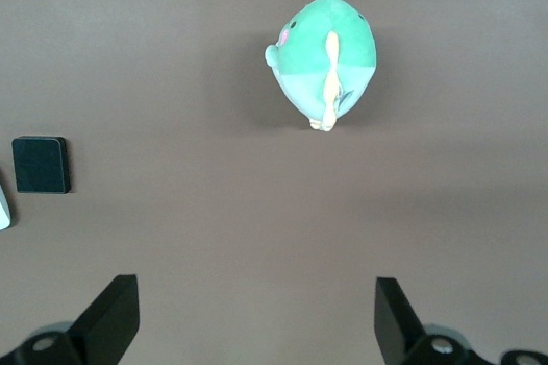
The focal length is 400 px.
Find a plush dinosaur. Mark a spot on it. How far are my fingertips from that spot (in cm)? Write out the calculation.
Where the fingertips would meet: at (260, 287), depth: about 16.4 cm
Plush dinosaur: at (322, 59), depth: about 38.9 cm
Ahead = object depth - fingertip depth = 38.9 - 16.4 = 22.5 cm
Right of the fingertips: about 4.5 cm
Down from the fingertips: about -13.7 cm
Total distance = sqrt(ahead^2 + right^2 + down^2) = sqrt(22.5^2 + 4.5^2 + (-13.7)^2) = 26.7 cm
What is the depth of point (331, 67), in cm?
38.8
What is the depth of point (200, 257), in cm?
62.3
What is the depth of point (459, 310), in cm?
63.5
